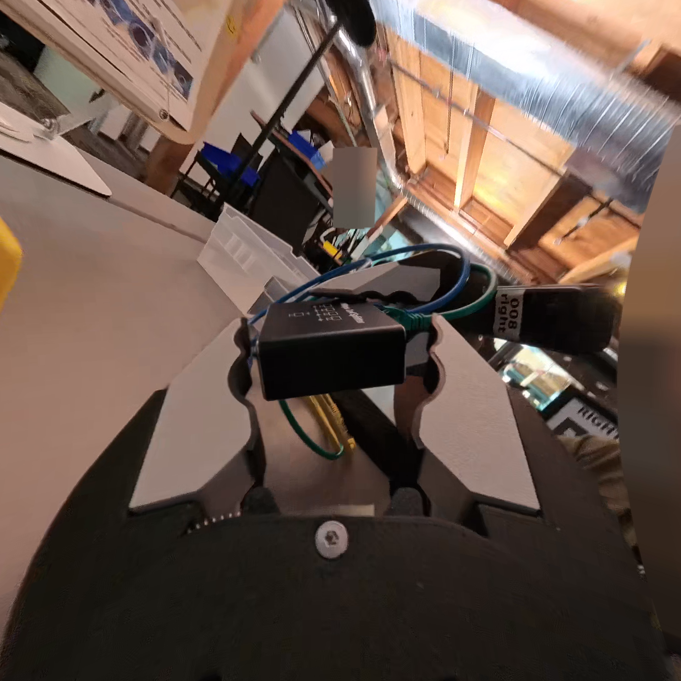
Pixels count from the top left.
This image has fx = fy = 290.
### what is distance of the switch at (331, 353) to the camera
The switch at (331, 353) appears at a camera distance of 117 millimeters.

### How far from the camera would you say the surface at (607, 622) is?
The surface at (607, 622) lies at roughly 44 millimeters from the camera.

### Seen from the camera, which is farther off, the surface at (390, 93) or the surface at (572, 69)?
In terms of distance to the camera, between the surface at (390, 93) and the surface at (572, 69) the larger belongs to the surface at (390, 93).

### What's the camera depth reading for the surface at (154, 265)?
Relative to the camera, the surface at (154, 265) sits at a depth of 353 millimeters.

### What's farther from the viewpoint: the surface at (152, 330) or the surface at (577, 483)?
For the surface at (152, 330) versus the surface at (577, 483), the deeper object is the surface at (152, 330).

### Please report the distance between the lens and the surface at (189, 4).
The distance from the camera to the surface at (189, 4) is 357 millimeters.

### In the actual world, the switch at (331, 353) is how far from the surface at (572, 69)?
The vector from the switch at (331, 353) to the surface at (572, 69) has a length of 2915 millimeters.

